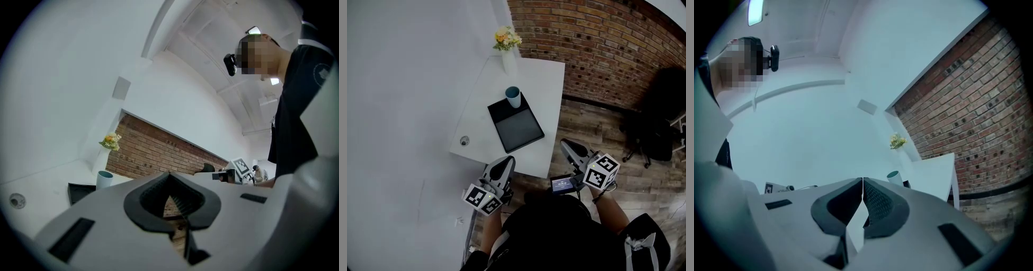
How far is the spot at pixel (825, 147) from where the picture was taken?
Around 0.632m.
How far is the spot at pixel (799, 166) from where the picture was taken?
Around 0.489m.
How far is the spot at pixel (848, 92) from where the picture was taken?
Around 0.983m.
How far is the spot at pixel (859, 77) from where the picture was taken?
Around 0.994m.
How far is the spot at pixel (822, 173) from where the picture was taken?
Around 0.546m.
